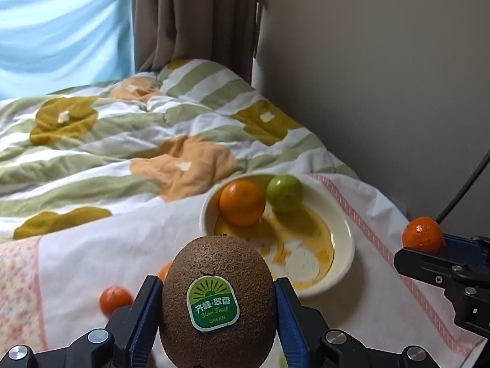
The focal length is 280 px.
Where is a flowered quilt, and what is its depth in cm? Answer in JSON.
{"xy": [32, 166], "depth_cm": 66.0}
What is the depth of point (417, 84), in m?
0.630
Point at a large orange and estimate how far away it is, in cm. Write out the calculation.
Position in the image: (241, 199)
Endpoints: (219, 202), (265, 202)
Span in pixels = 265 - 219 = 46 px
True span ≈ 5.8 cm
Distance = focal length * true span / span in pixels = 280 * 5.8 / 46 = 35.3 cm
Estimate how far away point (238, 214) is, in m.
0.344
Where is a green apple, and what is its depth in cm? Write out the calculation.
Position in the image: (284, 193)
Endpoints: (284, 174), (284, 213)
Span in pixels = 213 - 174 = 39 px
True span ≈ 5.2 cm
Distance = focal length * true span / span in pixels = 280 * 5.2 / 39 = 37.3 cm
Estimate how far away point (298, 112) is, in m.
1.175
